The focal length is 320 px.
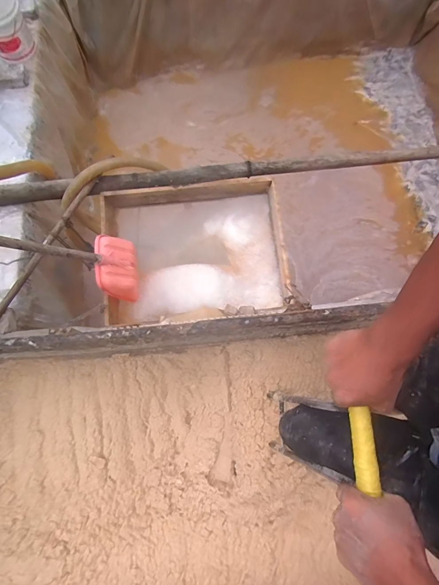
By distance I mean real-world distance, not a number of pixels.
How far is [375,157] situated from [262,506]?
1714 millimetres

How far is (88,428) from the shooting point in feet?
3.699

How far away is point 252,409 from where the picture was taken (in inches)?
41.54

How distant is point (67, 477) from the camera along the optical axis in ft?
3.607

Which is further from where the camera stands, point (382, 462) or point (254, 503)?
point (254, 503)

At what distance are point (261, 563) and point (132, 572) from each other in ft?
1.370

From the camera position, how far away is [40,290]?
6.011 feet

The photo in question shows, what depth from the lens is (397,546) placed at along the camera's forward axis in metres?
0.328

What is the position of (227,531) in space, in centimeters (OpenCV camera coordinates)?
(2.7, 77.6, 102.4)

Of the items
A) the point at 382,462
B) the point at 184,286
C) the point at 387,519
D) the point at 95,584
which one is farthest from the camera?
the point at 184,286

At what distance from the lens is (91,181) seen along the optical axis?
1.682 meters

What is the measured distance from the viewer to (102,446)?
1.116 m

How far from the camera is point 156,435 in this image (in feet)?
3.742

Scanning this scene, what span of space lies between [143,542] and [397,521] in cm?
101.0

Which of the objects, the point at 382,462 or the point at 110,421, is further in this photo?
the point at 110,421

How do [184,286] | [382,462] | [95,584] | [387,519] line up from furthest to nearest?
[184,286] > [95,584] > [382,462] > [387,519]

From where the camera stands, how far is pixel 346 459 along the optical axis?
0.530 metres

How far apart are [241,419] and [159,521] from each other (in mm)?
445

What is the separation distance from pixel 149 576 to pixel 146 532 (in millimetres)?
122

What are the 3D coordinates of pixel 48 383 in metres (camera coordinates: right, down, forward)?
(-0.637, 0.341, 1.179)

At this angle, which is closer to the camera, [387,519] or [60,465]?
[387,519]

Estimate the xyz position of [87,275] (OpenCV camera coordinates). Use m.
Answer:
(-0.968, -0.125, 2.307)

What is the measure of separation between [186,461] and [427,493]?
86.1cm
